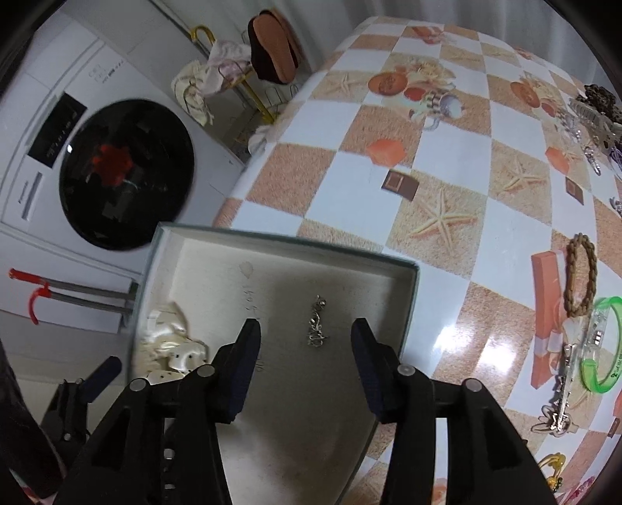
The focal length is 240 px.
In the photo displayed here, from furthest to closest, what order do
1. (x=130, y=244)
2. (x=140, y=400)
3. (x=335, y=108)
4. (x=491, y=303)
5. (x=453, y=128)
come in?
1. (x=130, y=244)
2. (x=335, y=108)
3. (x=453, y=128)
4. (x=491, y=303)
5. (x=140, y=400)

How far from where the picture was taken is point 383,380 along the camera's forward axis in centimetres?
7.3

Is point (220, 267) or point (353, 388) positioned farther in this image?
point (220, 267)

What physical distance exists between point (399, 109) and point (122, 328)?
104.8 centimetres

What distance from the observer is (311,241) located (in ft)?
0.441

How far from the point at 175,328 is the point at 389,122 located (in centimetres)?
25.0

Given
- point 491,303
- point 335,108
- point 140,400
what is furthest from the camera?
point 335,108

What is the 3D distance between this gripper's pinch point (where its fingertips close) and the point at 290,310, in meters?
0.032

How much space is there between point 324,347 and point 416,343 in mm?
58

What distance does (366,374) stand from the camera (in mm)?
86

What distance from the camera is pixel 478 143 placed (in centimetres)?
14.1

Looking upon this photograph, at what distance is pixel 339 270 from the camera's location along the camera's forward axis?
0.154 meters

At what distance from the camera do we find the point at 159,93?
50.9cm

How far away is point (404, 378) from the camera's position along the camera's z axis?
70mm

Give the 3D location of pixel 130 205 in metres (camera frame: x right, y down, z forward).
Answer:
(-0.554, -0.191, 0.598)

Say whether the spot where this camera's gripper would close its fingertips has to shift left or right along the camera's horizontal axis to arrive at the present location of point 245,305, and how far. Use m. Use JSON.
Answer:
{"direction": "left", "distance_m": 0.045}

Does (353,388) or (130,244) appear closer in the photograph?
(353,388)

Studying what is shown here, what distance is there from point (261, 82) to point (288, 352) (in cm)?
103.4

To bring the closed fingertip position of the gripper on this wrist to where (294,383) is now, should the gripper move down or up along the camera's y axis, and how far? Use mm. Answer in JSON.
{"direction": "down", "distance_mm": 42}

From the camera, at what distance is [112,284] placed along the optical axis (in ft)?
2.093

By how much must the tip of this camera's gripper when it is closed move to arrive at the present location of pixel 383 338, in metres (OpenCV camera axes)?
(0.046, 0.007, 0.005)

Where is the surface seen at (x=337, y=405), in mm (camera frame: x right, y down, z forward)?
(20, 89, 132)

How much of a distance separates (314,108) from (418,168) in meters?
0.126

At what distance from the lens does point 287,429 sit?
0.449ft

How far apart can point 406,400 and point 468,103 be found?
0.830 ft

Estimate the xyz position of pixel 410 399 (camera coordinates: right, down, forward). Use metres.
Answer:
(0.033, 0.041, 0.060)
